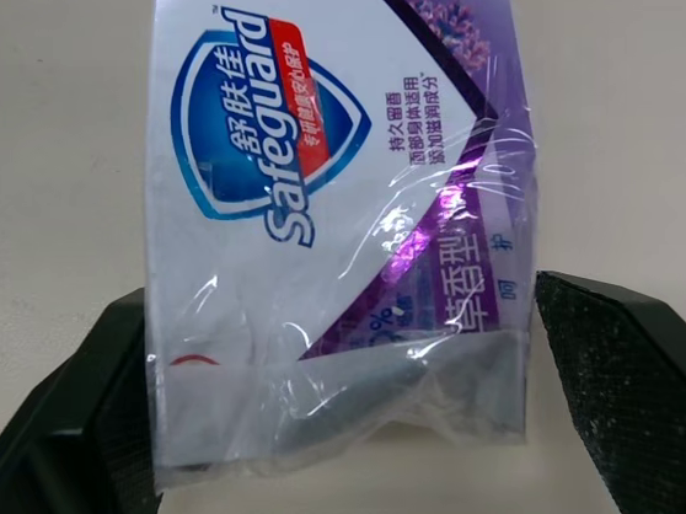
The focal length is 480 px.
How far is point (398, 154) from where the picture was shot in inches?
3.14

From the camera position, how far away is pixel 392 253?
7.4 centimetres

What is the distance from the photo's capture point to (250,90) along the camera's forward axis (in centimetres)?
7.9

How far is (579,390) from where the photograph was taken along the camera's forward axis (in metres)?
0.09

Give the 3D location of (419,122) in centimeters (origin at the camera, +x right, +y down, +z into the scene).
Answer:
(1.3, -2.3, 8.2)

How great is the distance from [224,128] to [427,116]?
34 millimetres

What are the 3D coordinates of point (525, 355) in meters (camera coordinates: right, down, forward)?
(0.029, 0.016, 0.078)

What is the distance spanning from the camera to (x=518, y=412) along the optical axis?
0.254 feet

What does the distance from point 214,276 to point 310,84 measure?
3.7cm

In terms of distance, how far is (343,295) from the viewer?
0.07 m

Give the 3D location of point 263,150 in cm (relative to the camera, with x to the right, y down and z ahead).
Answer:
(-1.3, -1.7, 7.6)

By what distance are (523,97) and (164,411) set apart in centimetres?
7.8

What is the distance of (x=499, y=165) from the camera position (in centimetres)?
8.1

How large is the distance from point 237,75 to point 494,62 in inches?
1.79

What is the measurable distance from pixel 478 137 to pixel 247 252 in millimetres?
43

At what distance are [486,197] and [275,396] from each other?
45mm

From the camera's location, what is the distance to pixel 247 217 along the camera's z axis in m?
0.07

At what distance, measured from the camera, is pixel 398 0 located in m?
0.09
